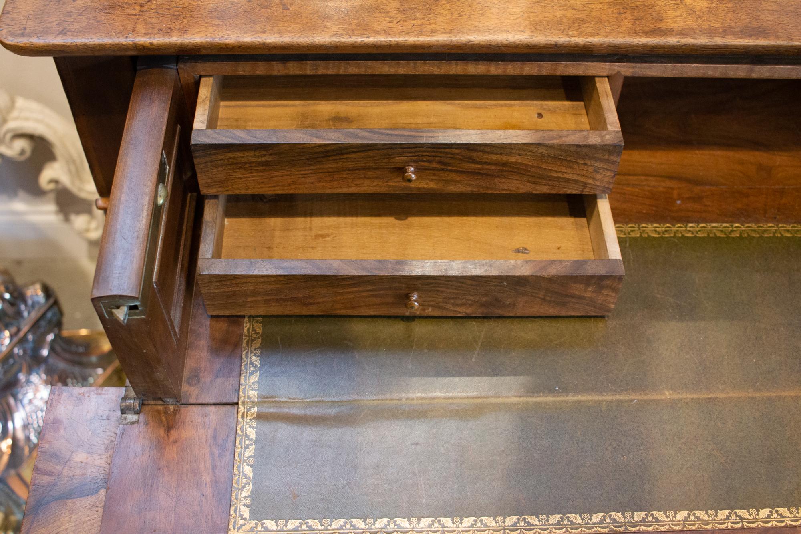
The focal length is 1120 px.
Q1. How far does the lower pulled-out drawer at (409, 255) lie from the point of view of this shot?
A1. 31.4 in

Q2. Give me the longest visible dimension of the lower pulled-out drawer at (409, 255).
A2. 11.6 in

